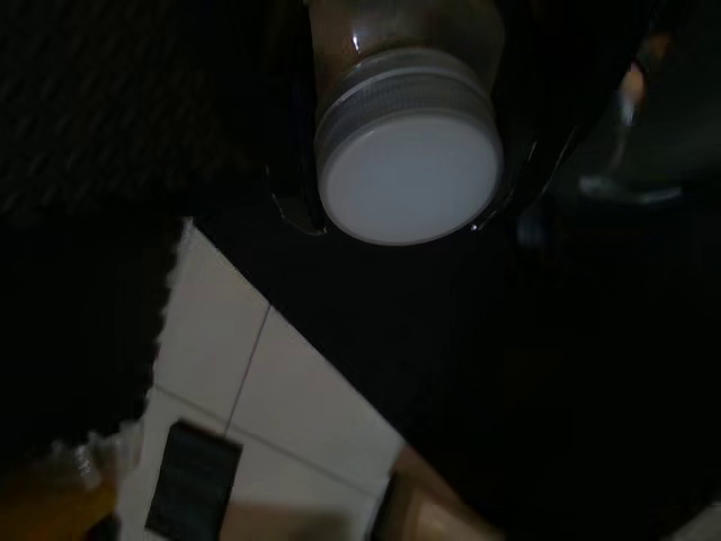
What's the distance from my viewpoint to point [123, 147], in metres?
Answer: Roughly 0.469 m.
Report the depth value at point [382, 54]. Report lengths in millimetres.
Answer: It's about 71 mm away.
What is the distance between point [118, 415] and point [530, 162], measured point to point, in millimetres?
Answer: 840 mm or so.
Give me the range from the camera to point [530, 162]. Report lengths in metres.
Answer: Around 0.076 m.
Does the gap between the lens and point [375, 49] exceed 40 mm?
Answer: yes
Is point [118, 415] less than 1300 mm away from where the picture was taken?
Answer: yes
